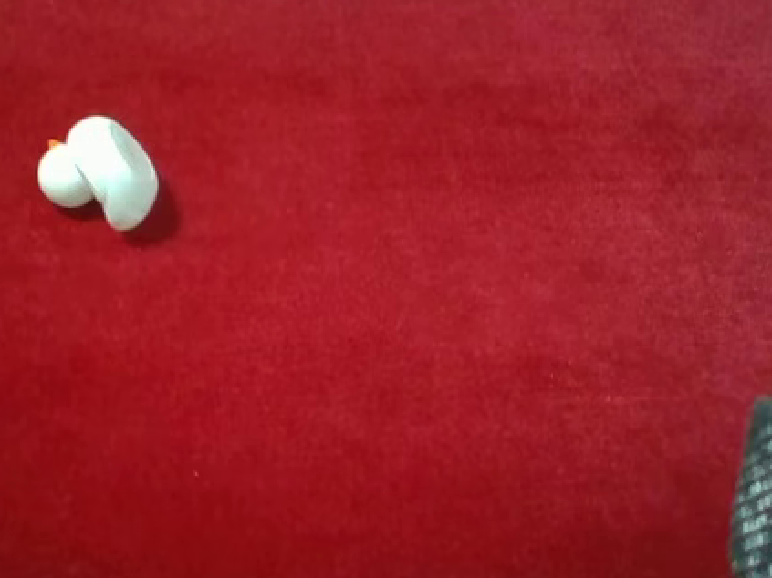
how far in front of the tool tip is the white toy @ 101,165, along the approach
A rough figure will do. 34 cm
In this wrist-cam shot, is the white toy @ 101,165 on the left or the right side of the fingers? Left
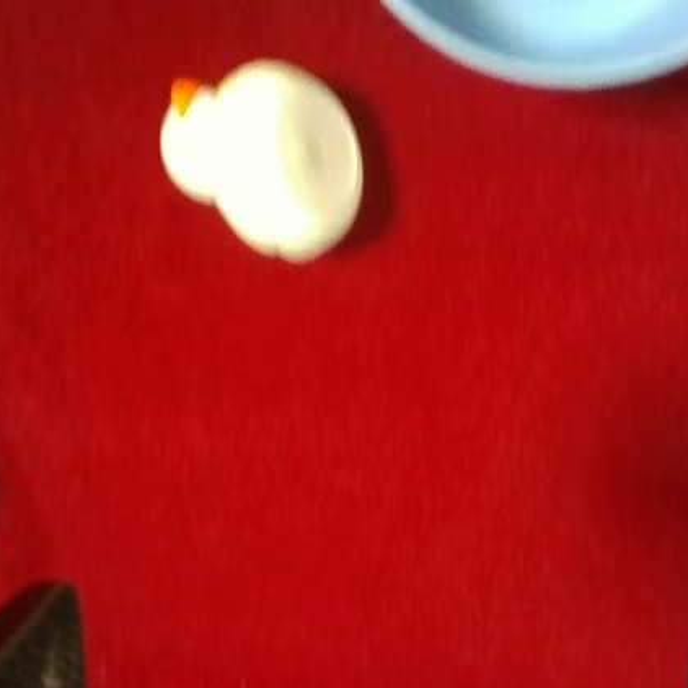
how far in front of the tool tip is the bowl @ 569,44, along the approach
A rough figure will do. 17 cm
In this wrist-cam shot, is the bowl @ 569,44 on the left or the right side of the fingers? Right
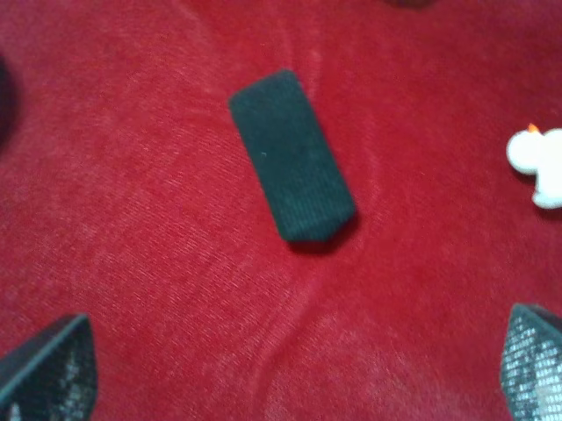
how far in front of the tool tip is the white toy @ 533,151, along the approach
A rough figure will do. 25 cm
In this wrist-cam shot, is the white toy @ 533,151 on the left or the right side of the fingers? Right
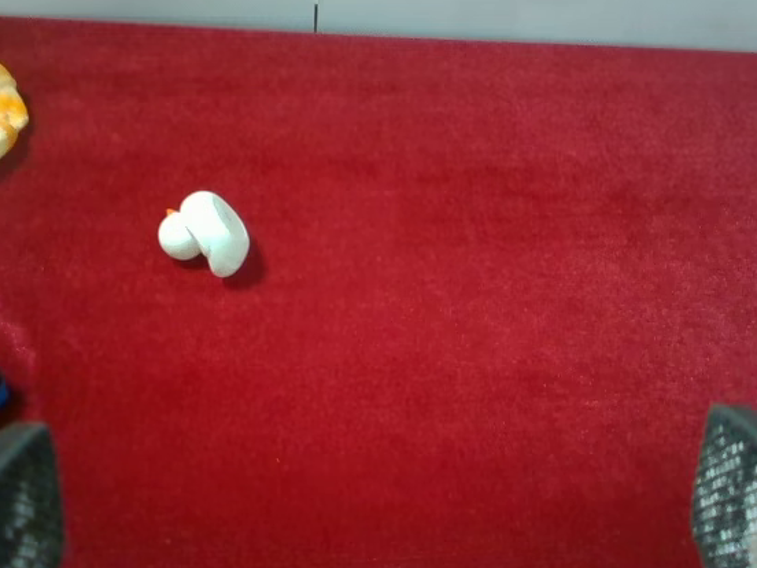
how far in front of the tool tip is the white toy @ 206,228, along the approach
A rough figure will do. 34 cm
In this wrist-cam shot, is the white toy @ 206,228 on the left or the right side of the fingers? Left
